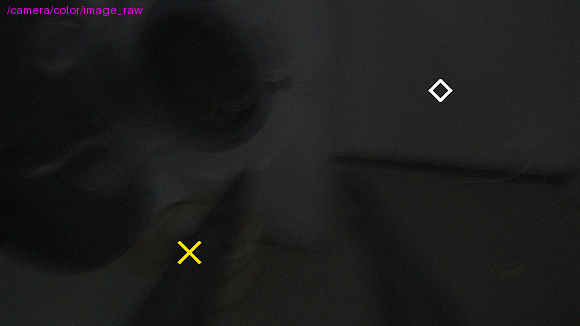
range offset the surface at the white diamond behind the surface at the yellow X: 73.6 cm
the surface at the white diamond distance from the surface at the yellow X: 98.3 cm
